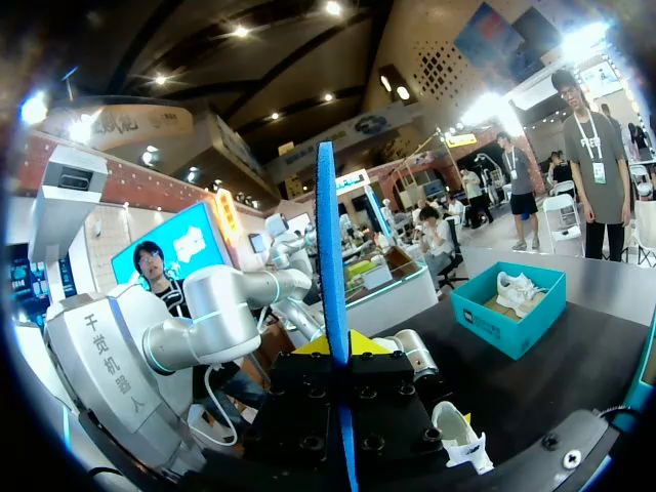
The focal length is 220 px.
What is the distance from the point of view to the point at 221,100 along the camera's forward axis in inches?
142.58

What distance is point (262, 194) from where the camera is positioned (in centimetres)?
639.6

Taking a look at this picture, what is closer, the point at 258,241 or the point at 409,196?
the point at 258,241

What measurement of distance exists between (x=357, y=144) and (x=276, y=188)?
3.08 metres

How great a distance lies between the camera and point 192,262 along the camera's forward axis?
122.9 centimetres

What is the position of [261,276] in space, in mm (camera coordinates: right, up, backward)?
(-203, -61, -513)

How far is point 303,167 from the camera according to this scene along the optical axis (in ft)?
21.35

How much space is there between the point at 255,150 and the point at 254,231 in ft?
8.74

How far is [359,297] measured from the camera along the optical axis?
58.18 inches

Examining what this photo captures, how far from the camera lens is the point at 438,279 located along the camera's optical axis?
7.644 ft

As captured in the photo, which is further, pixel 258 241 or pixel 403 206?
pixel 403 206

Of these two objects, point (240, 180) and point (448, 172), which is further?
point (448, 172)

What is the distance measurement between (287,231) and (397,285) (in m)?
1.21

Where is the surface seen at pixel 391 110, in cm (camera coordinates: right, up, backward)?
(150.6, 444.4, -558.3)

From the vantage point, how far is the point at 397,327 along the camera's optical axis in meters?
0.96

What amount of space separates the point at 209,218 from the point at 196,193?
11.640 feet

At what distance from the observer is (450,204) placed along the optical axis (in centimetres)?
417.9

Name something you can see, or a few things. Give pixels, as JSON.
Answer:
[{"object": "insole", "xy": [328, 255]}]
